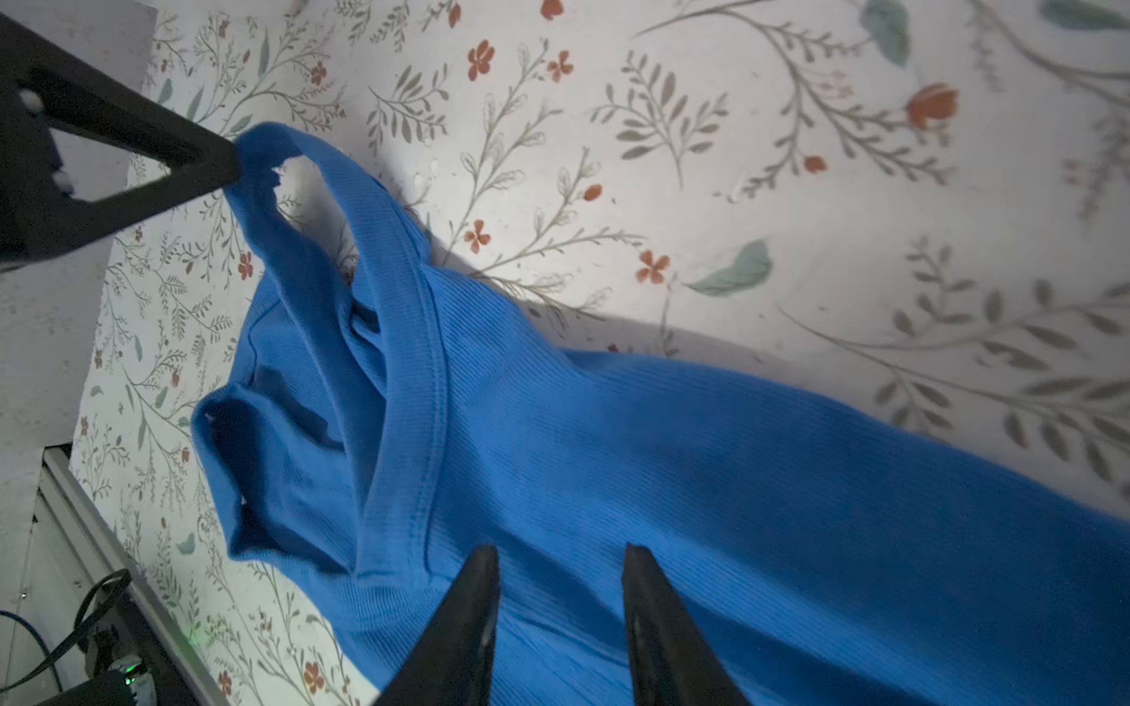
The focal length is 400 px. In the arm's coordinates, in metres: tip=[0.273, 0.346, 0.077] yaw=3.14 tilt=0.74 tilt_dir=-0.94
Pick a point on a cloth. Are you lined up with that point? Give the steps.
Cloth: at (555, 447)
Spot straight below the gripper: (614, 520)
Error right in the picture ≈ -0.021 m
Error up in the picture ≈ 0.021 m
Picture right, in the arm's axes = (cos(yaw), sin(yaw)) = (cos(3.14), sin(3.14)) = (-1.000, 0.002)
Picture up, in the arm's axes = (-sin(yaw), cos(yaw)) = (-0.002, -1.000)
Move = error right * picture right + error up * picture up = -0.021 * (-1.000, 0.002) + 0.021 * (-0.002, -1.000) = (0.021, -0.021) m
New position = tip + move = (0.273, 0.346) + (0.021, -0.021) = (0.294, 0.325) m
Length of the move = sqrt(0.021^2 + (-0.021)^2) = 0.030 m
Lined up (within 0.02 m)? 0.030 >= 0.02, so no
